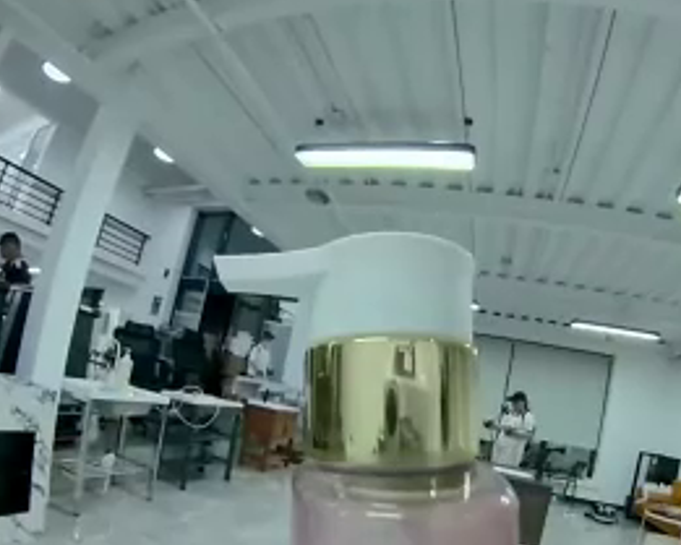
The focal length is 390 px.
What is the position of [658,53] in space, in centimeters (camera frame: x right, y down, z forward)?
(146.1, -117.2, 154.3)

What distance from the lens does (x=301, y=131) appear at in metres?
3.05

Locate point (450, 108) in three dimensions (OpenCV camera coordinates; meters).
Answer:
(0.653, -1.049, 2.432)

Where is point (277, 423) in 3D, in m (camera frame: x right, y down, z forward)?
(-0.760, 1.718, 4.321)

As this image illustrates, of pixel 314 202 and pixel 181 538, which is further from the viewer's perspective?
pixel 314 202

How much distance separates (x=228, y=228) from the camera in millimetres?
7096

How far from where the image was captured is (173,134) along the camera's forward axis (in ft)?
10.13

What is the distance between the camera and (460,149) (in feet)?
7.49

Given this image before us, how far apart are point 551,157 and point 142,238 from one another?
6.97 metres

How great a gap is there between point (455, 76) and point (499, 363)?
12.892ft

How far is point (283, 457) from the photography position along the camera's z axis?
455.3 centimetres

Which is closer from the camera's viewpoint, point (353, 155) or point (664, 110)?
point (664, 110)

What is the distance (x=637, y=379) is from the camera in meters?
4.27

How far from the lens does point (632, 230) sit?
2.62m

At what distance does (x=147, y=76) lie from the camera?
8.985ft

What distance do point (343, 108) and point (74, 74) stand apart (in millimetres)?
1766

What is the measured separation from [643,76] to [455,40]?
38.54 inches

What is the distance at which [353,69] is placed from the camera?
2358 mm

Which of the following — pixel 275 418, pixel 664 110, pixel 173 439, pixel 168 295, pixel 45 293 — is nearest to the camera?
pixel 664 110

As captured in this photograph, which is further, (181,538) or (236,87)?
(236,87)

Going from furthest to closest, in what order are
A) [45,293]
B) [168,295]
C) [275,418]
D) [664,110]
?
[168,295] → [275,418] → [45,293] → [664,110]

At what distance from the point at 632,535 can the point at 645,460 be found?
116.2 centimetres

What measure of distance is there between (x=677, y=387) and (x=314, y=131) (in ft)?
17.57
